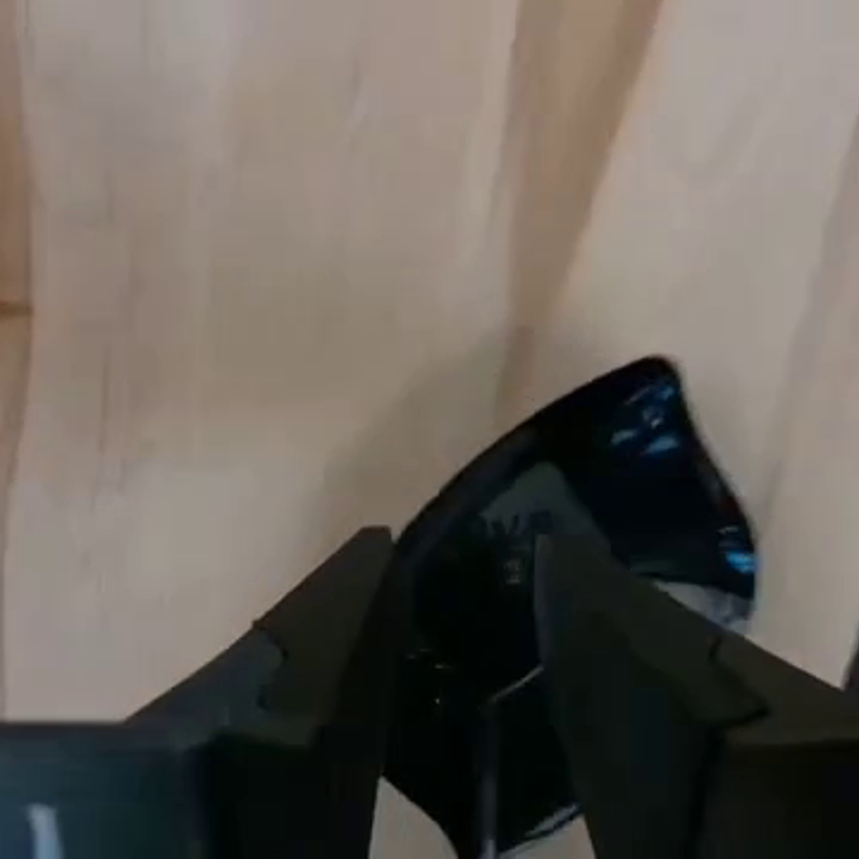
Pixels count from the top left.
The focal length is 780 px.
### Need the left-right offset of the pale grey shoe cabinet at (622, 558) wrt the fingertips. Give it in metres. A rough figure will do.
I can't spot any pale grey shoe cabinet.

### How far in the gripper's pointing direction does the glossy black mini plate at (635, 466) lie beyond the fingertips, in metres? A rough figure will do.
Approximately 0.05 m.

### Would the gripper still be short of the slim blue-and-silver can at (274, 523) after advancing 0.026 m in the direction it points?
No slim blue-and-silver can in view, so I can't say.

